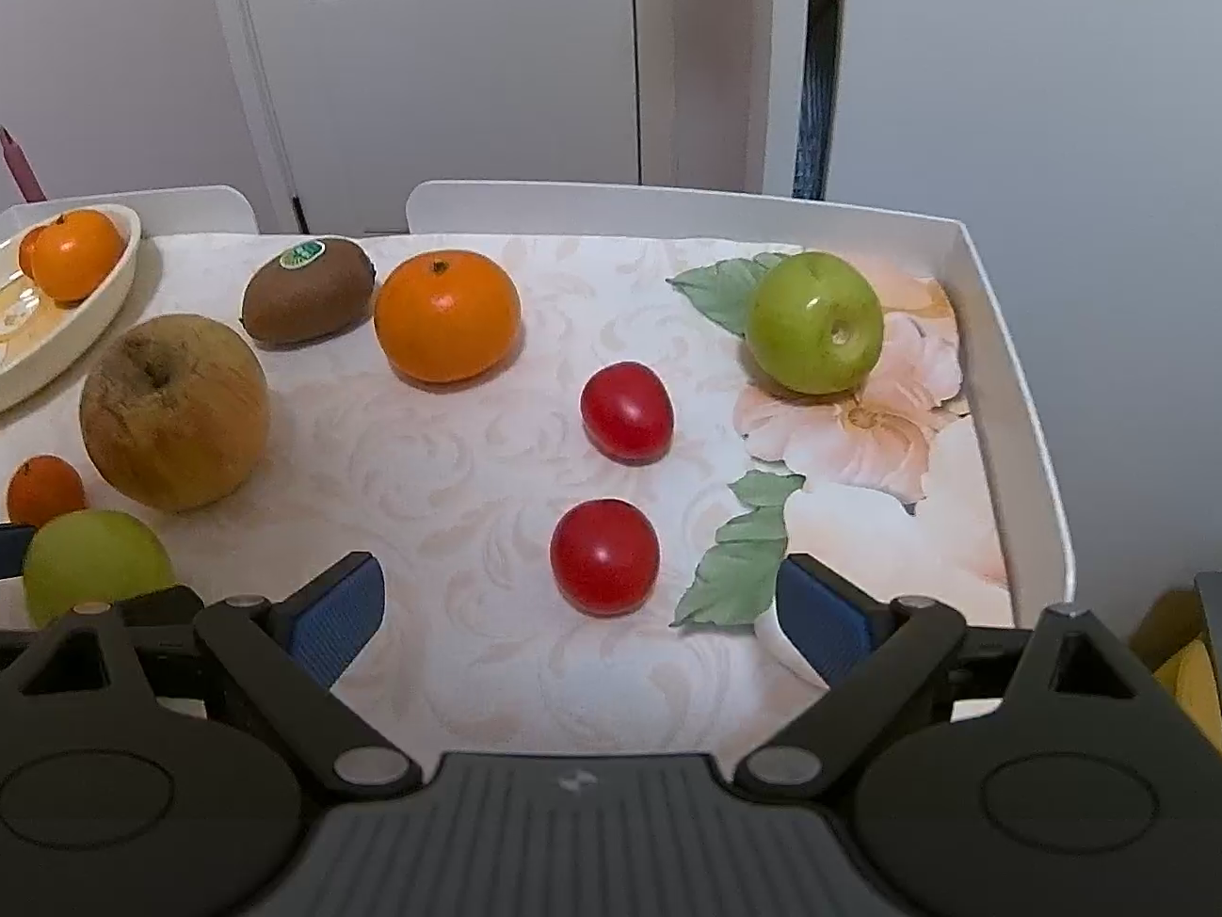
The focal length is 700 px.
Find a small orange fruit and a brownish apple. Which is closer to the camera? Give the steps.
Small orange fruit: at (448, 308), depth ≈ 25.4 cm
Brownish apple: at (176, 397), depth ≈ 20.2 cm
Depths: 20.2 < 25.4
Answer: brownish apple
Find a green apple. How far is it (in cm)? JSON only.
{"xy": [813, 329], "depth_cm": 23.3}
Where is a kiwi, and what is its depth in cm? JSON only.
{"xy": [312, 291], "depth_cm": 28.5}
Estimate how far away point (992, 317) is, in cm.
23.0
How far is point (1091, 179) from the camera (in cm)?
30.5
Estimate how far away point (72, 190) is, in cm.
87.4
